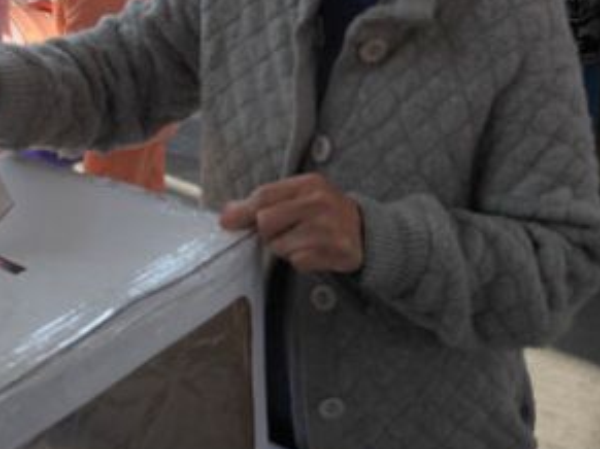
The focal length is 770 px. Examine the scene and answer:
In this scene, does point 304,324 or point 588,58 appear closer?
point 304,324

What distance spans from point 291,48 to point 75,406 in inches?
22.2

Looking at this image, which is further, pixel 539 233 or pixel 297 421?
pixel 297 421

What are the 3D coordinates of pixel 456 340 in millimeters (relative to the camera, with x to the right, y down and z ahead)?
(160, 118, 852)

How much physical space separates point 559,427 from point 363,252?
6.51ft

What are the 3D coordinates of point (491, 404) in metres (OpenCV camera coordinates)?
(0.24, 0.23, 1.06)

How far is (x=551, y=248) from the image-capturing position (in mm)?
872

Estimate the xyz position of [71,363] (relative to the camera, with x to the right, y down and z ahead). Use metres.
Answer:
(-0.17, 0.10, 0.56)

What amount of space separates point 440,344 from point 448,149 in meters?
0.25

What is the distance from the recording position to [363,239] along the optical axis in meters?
0.77

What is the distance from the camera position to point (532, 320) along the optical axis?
88 cm

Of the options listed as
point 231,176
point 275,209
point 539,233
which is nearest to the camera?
point 275,209

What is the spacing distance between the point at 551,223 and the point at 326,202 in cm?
29

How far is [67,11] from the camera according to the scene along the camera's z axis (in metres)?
2.23

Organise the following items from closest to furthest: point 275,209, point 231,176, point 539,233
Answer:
point 275,209, point 539,233, point 231,176

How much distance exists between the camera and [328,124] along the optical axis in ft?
3.13

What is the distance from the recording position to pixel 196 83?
4.18 feet

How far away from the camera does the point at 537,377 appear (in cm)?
275

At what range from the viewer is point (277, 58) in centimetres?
100

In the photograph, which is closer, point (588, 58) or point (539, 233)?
point (539, 233)

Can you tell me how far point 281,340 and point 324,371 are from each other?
0.24 ft

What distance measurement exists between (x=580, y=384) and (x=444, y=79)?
208 centimetres

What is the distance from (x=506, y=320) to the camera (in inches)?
34.7
